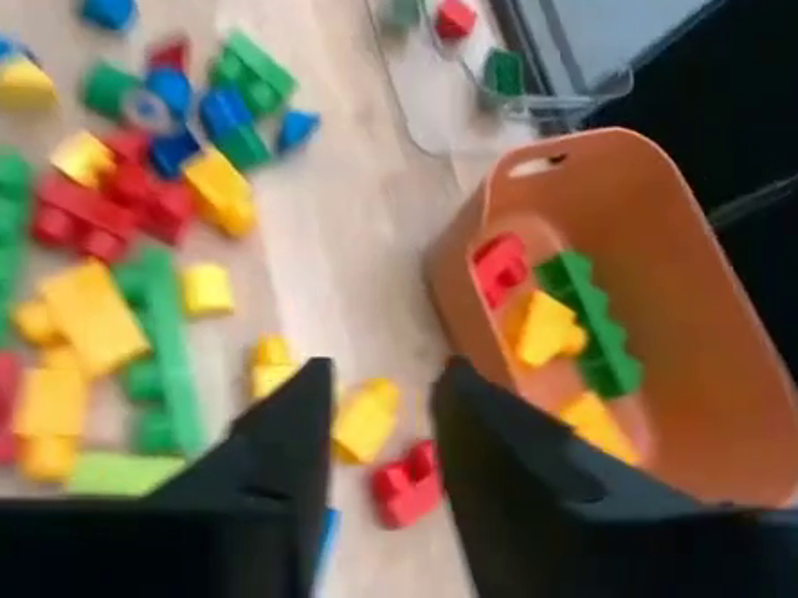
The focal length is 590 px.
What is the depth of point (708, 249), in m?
0.428
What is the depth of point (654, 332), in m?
0.476
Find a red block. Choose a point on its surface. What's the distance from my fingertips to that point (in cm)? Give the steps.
Where the fingertips would meet: pixel (389, 376), depth ≈ 10.9 cm
Red block: pixel (408, 480), depth ≈ 39.4 cm
Ahead = object depth - fingertip depth = 39.4 - 10.9 = 28.5 cm
Right of the fingertips ≈ 4.0 cm
Down from the fingertips ≈ 11.9 cm
Total distance = sqrt(ahead^2 + right^2 + down^2) = sqrt(28.5^2 + 4.0^2 + 11.9^2) = 31.1 cm
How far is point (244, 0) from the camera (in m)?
0.504
